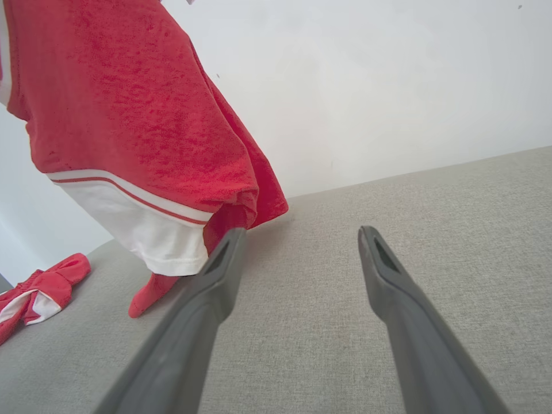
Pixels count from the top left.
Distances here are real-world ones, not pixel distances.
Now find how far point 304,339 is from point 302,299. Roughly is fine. About 4 cm
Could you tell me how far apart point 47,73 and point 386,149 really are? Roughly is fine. About 54 cm
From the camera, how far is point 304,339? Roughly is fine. About 22 cm
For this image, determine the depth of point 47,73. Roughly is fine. About 24 cm
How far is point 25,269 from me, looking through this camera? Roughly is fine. About 113 cm
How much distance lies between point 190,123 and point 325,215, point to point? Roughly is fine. About 21 cm
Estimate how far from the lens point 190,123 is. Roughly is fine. About 28 cm
